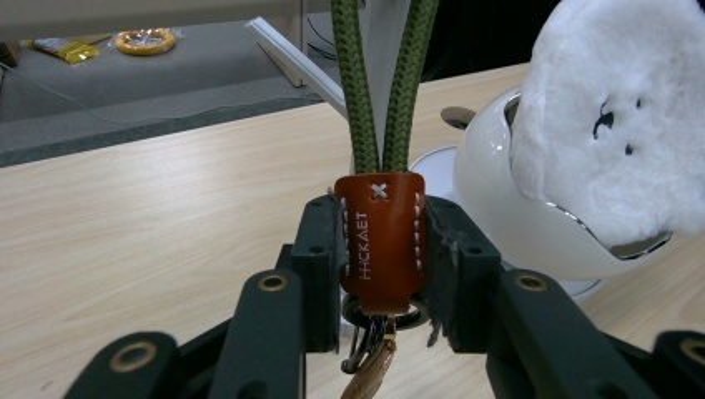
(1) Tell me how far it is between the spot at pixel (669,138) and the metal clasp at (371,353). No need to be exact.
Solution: 22cm
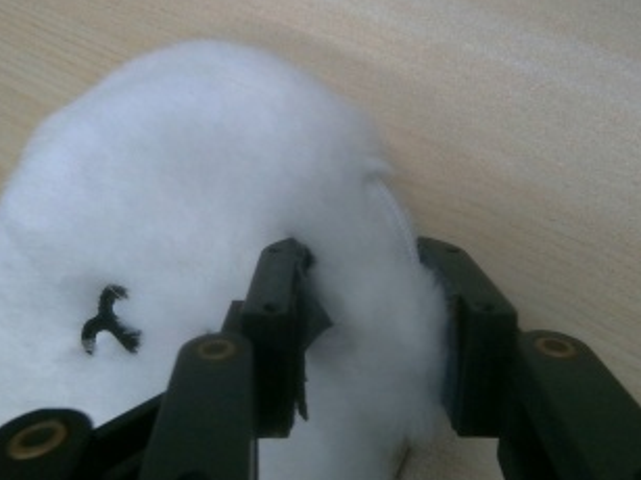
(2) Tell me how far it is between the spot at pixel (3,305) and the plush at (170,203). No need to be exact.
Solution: 8cm
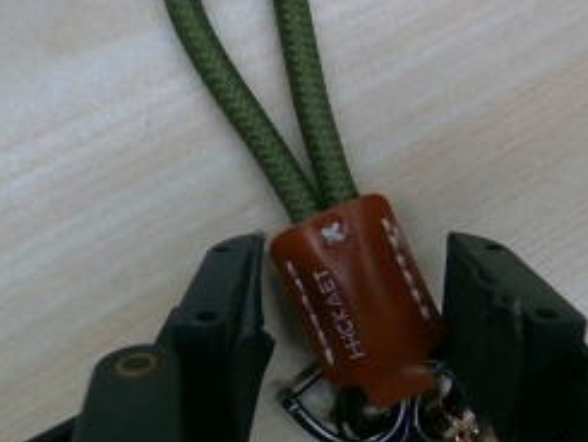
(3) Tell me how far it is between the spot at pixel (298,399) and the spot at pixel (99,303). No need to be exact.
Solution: 5cm
